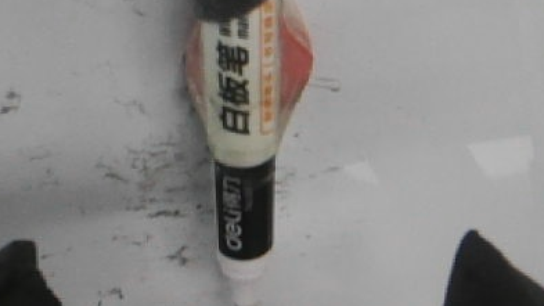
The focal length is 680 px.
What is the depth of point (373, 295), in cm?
21.3
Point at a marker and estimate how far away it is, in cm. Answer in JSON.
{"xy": [248, 51], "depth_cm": 13.5}
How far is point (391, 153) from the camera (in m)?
0.183
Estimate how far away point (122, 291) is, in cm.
20.3
